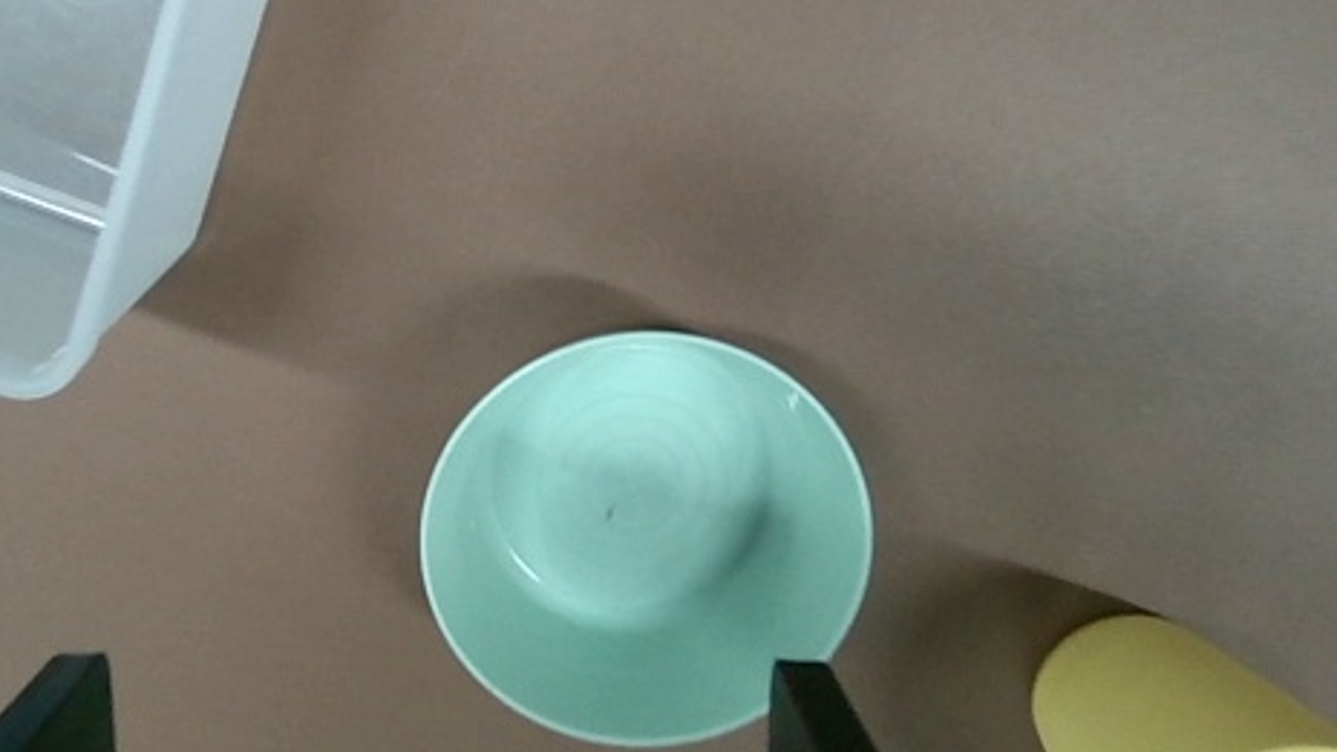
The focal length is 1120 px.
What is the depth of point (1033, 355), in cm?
32.7
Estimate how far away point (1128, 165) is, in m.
0.312
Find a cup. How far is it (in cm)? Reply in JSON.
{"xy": [646, 528], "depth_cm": 34.4}
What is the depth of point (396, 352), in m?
0.334
